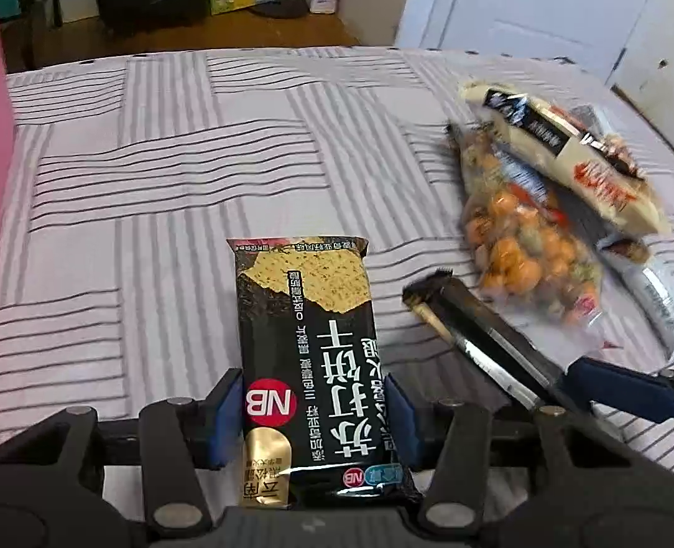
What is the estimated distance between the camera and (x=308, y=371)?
0.152 meters

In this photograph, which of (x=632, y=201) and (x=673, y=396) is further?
(x=632, y=201)

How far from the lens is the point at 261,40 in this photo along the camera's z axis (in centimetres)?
134.2

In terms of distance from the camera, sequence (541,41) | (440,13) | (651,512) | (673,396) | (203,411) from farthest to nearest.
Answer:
(541,41) > (440,13) > (673,396) > (203,411) > (651,512)

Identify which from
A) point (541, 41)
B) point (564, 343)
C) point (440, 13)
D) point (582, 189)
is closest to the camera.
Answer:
point (564, 343)

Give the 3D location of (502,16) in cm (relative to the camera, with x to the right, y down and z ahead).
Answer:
(52.8, -80.1, 122.7)

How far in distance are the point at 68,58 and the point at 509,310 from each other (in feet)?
4.664

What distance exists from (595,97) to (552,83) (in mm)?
71

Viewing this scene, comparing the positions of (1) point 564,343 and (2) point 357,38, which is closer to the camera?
(1) point 564,343

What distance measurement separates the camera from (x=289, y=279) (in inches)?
6.84

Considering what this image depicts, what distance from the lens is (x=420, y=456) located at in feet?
0.339

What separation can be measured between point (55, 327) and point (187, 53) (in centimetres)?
30.9

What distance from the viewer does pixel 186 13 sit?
1.294 metres

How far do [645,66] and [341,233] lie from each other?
1.816 metres

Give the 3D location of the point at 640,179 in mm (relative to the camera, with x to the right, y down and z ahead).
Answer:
(203, -62, 257)

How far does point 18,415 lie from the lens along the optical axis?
0.575 feet

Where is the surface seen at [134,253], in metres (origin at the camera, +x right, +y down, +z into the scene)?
(-0.113, -0.012, 0.243)

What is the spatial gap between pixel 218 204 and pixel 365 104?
0.548ft

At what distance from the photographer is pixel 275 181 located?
0.962ft

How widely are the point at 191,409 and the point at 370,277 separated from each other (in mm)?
165

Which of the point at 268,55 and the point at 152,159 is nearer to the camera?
the point at 152,159

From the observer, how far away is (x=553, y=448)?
77mm

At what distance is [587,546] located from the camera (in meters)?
0.049
